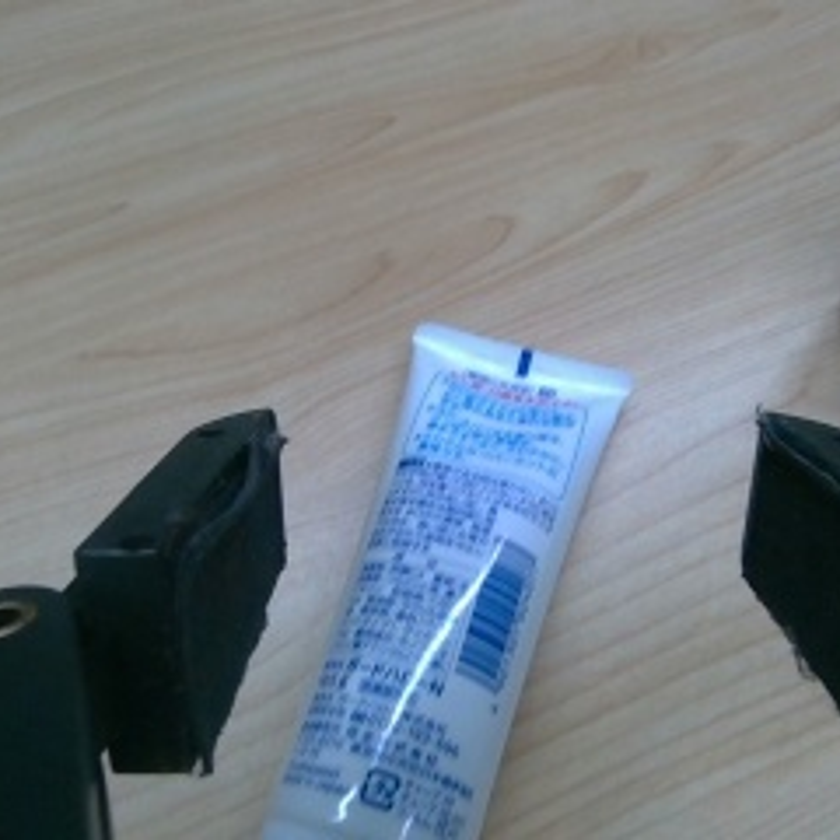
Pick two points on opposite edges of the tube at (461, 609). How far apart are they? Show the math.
Physical span ≈ 4.1 cm
Edges: (357, 577), (537, 633)
Apparent span = √((537 − 357)² + (633 − 577)²) = 189 px
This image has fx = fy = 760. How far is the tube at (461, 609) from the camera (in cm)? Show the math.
Distance from the camera = focal length × physical span ÷ apparent span = 760 × 4.1 ÷ 189 = 16.5 cm
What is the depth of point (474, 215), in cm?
25.1
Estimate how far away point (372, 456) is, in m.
0.209
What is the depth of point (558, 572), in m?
0.178
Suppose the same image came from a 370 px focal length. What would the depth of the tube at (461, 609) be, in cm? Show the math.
Distance from the camera = focal length × physical span ÷ apparent span = 370 × 4.1 ÷ 189 = 8.0 cm
